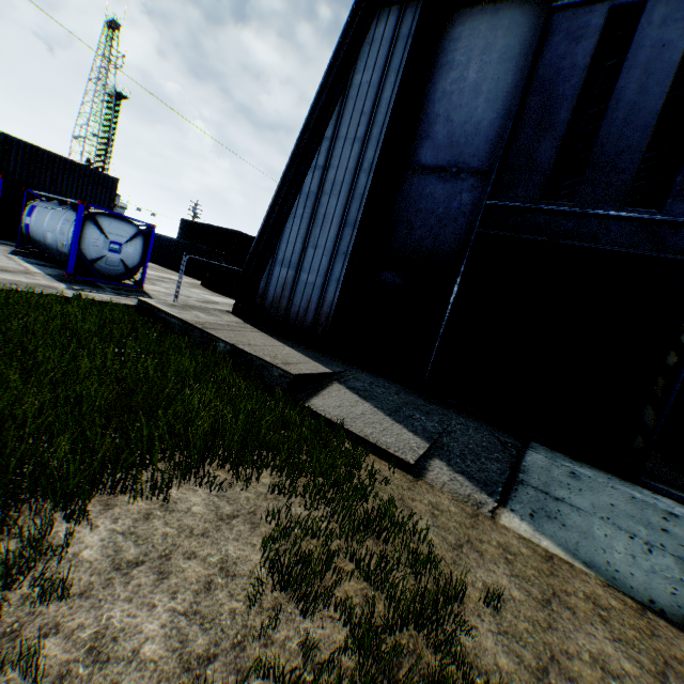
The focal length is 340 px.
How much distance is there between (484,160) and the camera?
9.16 meters

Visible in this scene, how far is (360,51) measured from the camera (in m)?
10.8

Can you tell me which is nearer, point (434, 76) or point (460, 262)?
point (460, 262)

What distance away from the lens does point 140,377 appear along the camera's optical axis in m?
5.66

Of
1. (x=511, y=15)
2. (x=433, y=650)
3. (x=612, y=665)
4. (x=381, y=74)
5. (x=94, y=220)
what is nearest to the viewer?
(x=433, y=650)

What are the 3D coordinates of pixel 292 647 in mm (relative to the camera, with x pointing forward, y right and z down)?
(2557, -372, 2281)

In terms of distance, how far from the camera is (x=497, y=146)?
9.00 m

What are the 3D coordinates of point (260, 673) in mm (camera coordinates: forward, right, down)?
(2328, -557, 2259)

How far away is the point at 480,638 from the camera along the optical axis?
10.2 feet

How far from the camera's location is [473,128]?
9.34 metres

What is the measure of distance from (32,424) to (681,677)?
708 cm

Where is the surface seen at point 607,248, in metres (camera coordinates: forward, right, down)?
(7.10, 5.51, -1.94)

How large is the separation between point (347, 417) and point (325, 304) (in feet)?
16.7

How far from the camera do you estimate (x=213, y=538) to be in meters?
3.33

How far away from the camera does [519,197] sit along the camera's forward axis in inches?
318

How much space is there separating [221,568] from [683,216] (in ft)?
31.1

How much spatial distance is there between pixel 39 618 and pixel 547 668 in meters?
4.02

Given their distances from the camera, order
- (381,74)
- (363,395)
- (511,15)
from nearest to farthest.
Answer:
(363,395)
(511,15)
(381,74)

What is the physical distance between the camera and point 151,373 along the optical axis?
5.69 metres

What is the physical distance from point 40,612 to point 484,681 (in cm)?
315

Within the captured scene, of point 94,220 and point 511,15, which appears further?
point 94,220

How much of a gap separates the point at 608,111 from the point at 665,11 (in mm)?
1934
